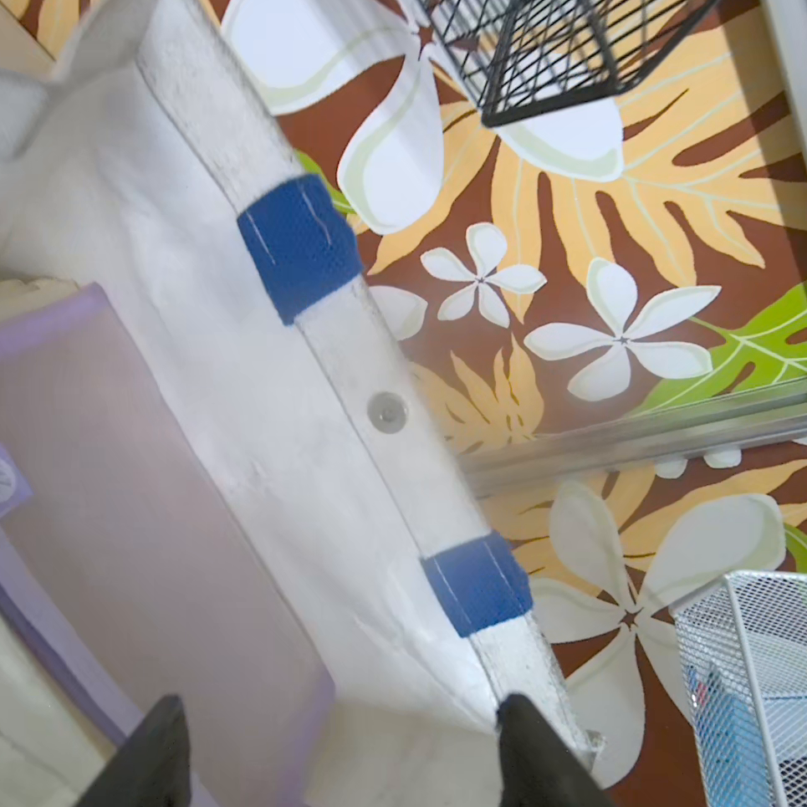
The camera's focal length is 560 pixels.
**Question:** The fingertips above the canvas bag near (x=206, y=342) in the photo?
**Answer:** No.

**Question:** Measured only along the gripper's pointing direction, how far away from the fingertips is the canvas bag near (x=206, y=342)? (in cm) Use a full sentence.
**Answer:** To be level with the canvas bag near (x=206, y=342), the gripper must still advance 15.1cm.

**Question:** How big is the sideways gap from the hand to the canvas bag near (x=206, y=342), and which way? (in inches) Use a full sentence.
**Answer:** Lining my fingers up with the canvas bag near (x=206, y=342) takes a sideways move of 2.2in left.

